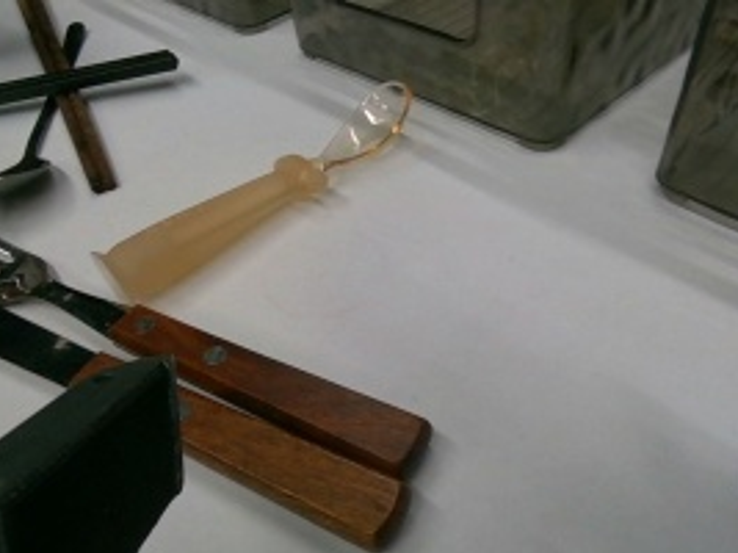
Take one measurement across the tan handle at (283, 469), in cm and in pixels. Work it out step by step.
True size ~ 1.5 cm
Edge pixels: (271, 498), (297, 437)
Size in pixels = sqrt((297 - 271)**2 + (498 - 437)**2) = 66 px
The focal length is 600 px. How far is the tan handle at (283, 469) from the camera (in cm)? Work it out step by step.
Depth = focal length * true size / size in pixels = 600 * 1.5 / 66 = 13.6 cm
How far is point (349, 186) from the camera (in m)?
0.22
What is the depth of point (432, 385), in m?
0.16
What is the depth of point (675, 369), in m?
0.15
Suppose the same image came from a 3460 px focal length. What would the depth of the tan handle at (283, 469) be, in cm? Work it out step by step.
Depth = focal length * true size / size in pixels = 3460 * 1.5 / 66 = 78.6 cm
